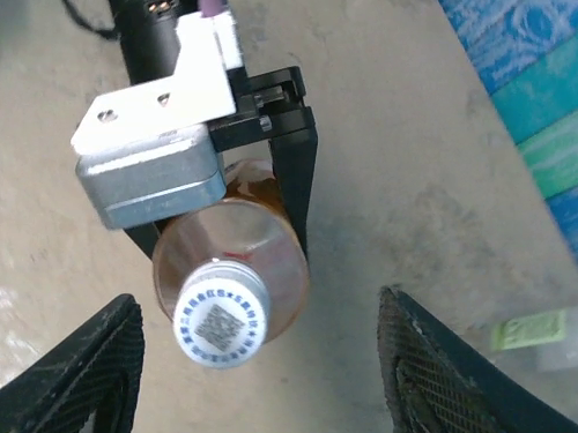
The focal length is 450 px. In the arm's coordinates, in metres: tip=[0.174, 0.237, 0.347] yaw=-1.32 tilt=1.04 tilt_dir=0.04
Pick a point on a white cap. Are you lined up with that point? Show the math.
White cap: pixel (220, 320)
Spot straight below the gripper: (206, 347)
Gap right in the picture ≈ 0.002 m
Gap up in the picture ≈ 0.008 m
Picture right, in the arm's axes = (cos(yaw), sin(yaw)) = (cos(-1.32), sin(-1.32)) = (0.248, -0.969)
Picture up, in the arm's axes = (-sin(yaw), cos(yaw)) = (0.969, 0.248)
Move = gap right × picture right + gap up × picture up = 0.002 × (0.248, -0.969) + 0.008 × (0.969, 0.248) = (0.008, 0.000) m
New position = tip + move = (0.174, 0.237) + (0.008, 0.000) = (0.182, 0.237) m
Distance to move = √(0.008² + 0.000²) = 0.008 m
Lined up (within 0.02 m)? 0.008 < 0.02, so yes
